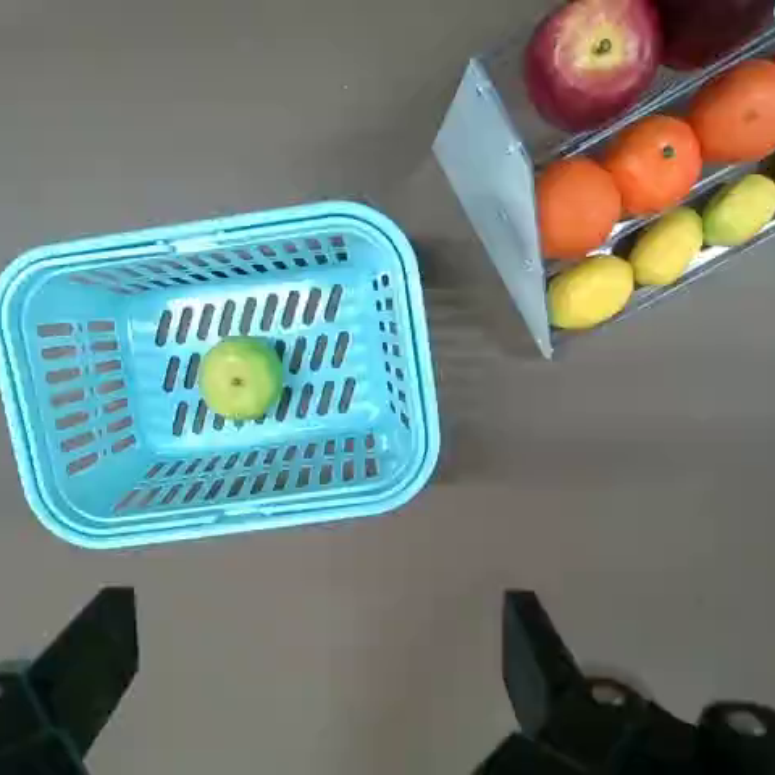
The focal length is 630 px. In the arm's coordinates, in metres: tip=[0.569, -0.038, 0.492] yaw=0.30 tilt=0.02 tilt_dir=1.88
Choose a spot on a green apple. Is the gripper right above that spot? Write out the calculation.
Green apple: pixel (241, 380)
Where the gripper would land: (356, 395)
Gap right in the picture ≈ -0.104 m
Gap up in the picture ≈ 0.022 m
Picture right, in the arm's axes = (cos(yaw), sin(yaw)) = (cos(0.30), sin(0.30)) = (0.955, 0.296)
Picture up, in the arm's axes = (-sin(yaw), cos(yaw)) = (-0.296, 0.955)
Move = gap right × picture right + gap up × picture up = -0.104 × (0.955, 0.296) + 0.022 × (-0.296, 0.955) = (-0.106, -0.010) m
Target = tip + move = (0.569, -0.038) + (-0.106, -0.010) = (0.463, -0.048) m
Length of the move = √((-0.106)² + (-0.010)²) = 0.106 m
Lined up (within 0.02 m)? 0.106 ≥ 0.02, so no
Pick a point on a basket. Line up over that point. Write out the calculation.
Basket: pixel (47, 433)
Where the gripper would land: (356, 395)
Gap right in the picture ≈ -0.242 m
Gap up in the picture ≈ -0.013 m
Picture right, in the arm's axes = (cos(yaw), sin(yaw)) = (cos(0.30), sin(0.30)) = (0.955, 0.296)
Picture up, in the arm's axes = (-sin(yaw), cos(yaw)) = (-0.296, 0.955)
Move = gap right × picture right + gap up × picture up = -0.242 × (0.955, 0.296) + (-0.013) × (-0.296, 0.955) = (-0.227, -0.084) m
Target = tip + move = (0.569, -0.038) + (-0.227, -0.084) = (0.342, -0.122) m
Length of the move = √((-0.227)² + (-0.084)²) = 0.242 m
Lined up to begin with (within 0.02 m)? 0.242 ≥ 0.02, so no
